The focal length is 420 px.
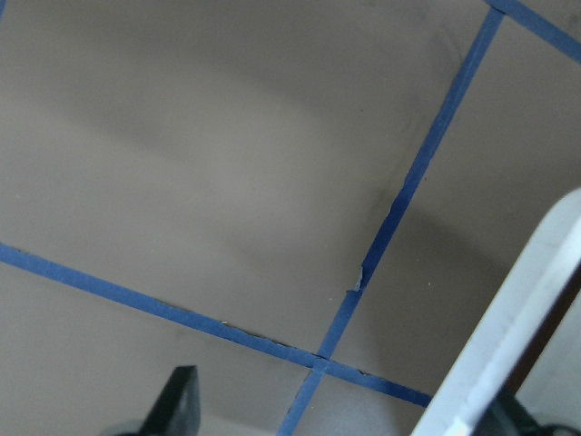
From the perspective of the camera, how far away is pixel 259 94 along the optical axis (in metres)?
0.23

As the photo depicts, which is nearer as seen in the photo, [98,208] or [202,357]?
[98,208]

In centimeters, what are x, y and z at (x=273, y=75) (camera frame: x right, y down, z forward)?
(-1.2, -7.7, 23.1)

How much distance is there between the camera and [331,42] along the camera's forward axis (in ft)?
0.76

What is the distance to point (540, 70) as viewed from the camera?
25.4 centimetres

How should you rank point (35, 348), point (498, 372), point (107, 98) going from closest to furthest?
1. point (498, 372)
2. point (107, 98)
3. point (35, 348)

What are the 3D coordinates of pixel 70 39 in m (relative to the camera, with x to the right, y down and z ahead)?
(-0.115, -0.089, 0.212)

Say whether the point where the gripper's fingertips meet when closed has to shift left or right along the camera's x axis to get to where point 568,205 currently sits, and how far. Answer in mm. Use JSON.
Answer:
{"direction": "right", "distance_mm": 90}

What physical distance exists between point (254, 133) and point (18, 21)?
12.9cm

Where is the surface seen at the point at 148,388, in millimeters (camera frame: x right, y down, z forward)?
(-92, 108, 263)

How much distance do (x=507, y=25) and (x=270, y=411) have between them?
11.10 inches

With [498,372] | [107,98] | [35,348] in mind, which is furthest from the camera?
[35,348]

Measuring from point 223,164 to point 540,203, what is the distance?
0.675ft

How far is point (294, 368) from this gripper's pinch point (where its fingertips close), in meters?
0.12

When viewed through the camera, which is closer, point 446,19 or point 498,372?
point 498,372

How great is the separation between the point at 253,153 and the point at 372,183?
0.242 feet

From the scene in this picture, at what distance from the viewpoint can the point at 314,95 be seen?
9.33 inches

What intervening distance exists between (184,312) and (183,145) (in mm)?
100

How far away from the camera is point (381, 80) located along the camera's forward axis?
9.48 inches

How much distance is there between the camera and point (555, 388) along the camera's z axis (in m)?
0.25

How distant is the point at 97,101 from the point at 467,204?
225mm

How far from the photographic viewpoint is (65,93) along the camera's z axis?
0.714 ft

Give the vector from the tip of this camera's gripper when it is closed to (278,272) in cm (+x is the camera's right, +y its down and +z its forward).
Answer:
(-2.1, -2.5, 9.8)

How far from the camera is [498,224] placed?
273 millimetres

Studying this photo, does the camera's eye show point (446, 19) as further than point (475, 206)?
No

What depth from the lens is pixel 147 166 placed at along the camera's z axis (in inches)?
9.15

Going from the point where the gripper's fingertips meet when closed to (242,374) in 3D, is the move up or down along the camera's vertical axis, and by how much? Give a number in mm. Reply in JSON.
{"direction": "down", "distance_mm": 43}
